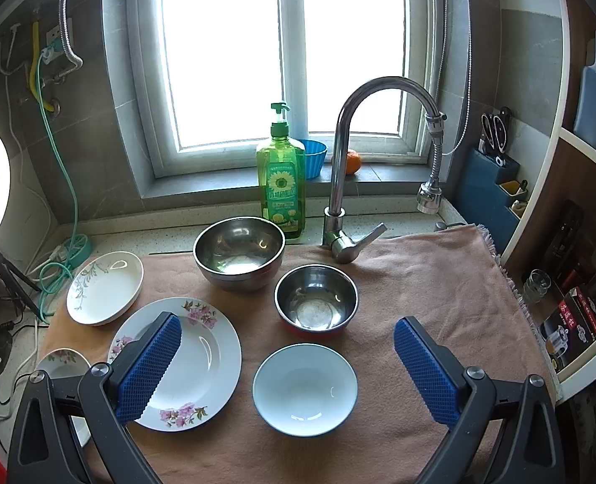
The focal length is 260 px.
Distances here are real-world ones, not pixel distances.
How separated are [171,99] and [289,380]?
0.659 m

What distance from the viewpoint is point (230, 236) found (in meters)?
0.436

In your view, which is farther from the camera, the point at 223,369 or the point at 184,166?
the point at 184,166

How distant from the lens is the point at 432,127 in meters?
0.347

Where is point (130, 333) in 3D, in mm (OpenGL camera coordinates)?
(-247, -137, -306)

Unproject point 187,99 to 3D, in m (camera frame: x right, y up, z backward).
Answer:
(-0.280, 0.367, -0.546)

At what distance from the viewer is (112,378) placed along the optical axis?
0.201ft

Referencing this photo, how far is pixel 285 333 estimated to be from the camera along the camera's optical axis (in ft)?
1.155

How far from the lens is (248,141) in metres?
0.636

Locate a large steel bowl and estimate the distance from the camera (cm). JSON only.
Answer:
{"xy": [239, 252], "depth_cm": 42.6}

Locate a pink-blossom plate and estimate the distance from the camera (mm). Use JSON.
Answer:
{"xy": [197, 363], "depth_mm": 298}

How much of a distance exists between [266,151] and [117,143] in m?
0.353

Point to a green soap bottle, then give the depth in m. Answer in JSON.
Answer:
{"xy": [280, 179], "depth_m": 0.464}

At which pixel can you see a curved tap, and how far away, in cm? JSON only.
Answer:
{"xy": [337, 166], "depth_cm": 39.6}

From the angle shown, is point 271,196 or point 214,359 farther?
point 271,196

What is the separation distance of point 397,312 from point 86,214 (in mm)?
790

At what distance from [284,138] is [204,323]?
336mm

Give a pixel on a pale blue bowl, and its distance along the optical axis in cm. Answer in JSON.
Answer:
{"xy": [305, 389], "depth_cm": 26.8}

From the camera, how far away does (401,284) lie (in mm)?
417

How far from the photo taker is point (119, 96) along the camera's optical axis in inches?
15.86

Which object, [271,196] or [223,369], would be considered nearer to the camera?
[223,369]

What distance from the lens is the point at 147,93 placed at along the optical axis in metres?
0.483

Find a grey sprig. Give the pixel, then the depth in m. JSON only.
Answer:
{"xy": [81, 287], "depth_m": 0.373}
